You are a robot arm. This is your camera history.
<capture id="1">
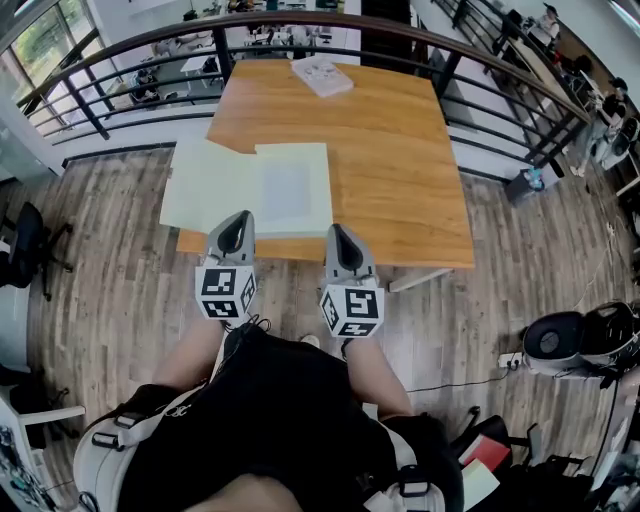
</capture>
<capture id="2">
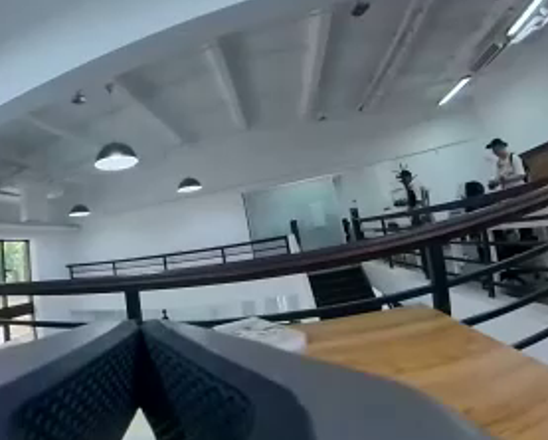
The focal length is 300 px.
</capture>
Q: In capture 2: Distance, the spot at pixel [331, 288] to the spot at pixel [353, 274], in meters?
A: 0.78
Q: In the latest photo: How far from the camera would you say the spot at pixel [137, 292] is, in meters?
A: 1.23
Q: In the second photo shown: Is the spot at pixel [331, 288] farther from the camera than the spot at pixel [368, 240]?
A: Yes.
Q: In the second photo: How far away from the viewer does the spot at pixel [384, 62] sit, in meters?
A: 4.93
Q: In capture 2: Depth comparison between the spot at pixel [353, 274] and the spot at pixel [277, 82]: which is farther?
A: spot at pixel [353, 274]
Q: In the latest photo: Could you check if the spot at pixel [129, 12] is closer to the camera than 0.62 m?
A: No.
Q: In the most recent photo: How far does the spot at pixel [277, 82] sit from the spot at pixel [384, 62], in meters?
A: 1.86
